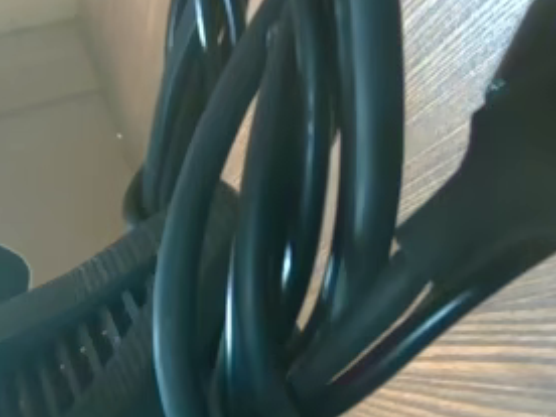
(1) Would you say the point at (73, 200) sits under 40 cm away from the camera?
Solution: No.
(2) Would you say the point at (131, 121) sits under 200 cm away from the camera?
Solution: Yes.
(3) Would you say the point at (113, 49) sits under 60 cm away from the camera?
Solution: No.
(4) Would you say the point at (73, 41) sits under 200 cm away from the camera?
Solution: Yes.
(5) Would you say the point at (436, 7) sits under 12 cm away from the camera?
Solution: No.
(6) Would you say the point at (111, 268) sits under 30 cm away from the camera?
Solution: Yes.
